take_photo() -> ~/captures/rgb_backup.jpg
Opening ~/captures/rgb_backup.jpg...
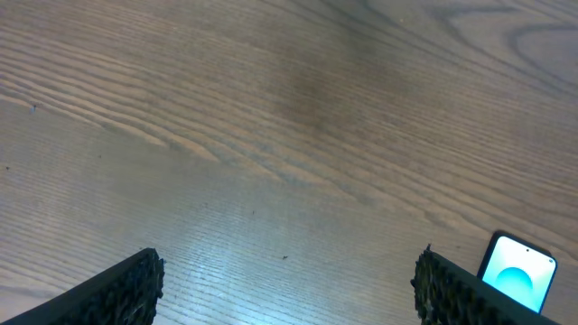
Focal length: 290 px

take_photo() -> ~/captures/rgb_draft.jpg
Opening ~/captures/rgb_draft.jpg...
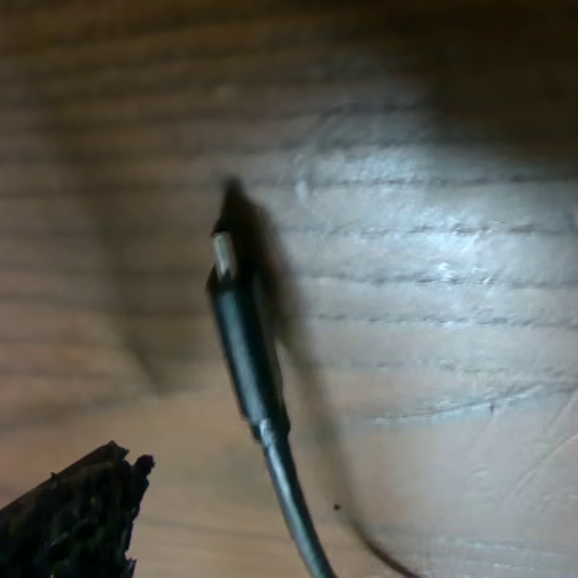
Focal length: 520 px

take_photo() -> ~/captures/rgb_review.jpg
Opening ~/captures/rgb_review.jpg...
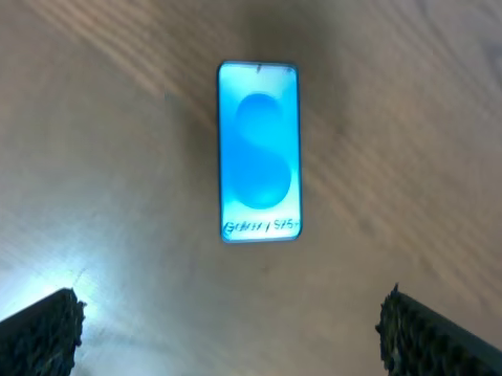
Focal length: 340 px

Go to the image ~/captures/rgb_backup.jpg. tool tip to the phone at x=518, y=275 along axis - 16.4 cm
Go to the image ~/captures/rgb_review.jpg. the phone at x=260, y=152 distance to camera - 30.1 cm
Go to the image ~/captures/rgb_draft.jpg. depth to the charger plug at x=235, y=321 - 6.9 cm
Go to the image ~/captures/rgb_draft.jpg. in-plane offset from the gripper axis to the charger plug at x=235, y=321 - Left by 1.6 cm and up by 3.8 cm
